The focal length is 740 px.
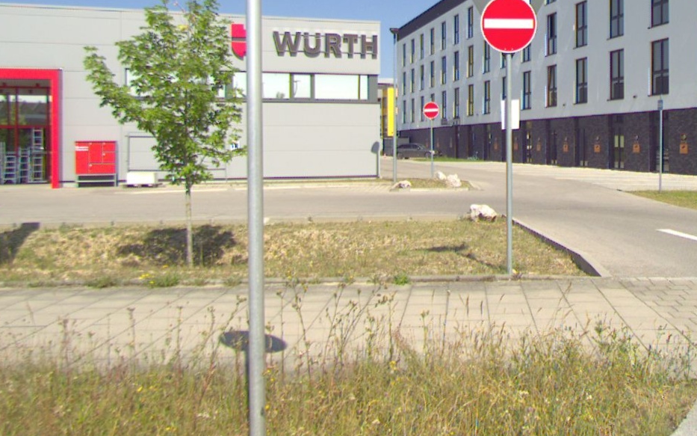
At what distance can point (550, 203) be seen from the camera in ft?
63.1

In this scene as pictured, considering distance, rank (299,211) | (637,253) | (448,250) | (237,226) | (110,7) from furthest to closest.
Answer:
(110,7), (299,211), (237,226), (448,250), (637,253)

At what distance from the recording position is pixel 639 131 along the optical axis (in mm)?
34497

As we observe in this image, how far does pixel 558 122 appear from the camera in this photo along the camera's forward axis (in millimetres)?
43763

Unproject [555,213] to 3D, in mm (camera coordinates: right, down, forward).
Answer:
(4690, -70, 16371)

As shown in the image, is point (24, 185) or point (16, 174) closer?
point (24, 185)

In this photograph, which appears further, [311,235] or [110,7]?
[110,7]

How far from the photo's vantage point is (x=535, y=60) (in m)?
47.0

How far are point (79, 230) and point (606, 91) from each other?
29183 mm

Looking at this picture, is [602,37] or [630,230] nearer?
[630,230]

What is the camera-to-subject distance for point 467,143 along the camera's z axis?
204 ft

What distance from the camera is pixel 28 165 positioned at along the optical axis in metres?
34.3

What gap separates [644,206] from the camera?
17.5m

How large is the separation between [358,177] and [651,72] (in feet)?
49.3

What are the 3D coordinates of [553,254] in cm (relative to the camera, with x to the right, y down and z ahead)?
(252, 45, 895)

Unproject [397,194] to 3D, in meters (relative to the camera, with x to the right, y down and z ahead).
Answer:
(1.57, -0.72, 23.43)

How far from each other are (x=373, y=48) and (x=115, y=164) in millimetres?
11131

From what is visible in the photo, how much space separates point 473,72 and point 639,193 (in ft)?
131

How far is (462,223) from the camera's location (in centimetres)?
1432

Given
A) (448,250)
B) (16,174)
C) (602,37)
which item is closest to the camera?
(448,250)

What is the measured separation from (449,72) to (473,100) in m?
7.08

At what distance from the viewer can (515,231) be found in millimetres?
12053

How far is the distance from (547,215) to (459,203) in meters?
4.80
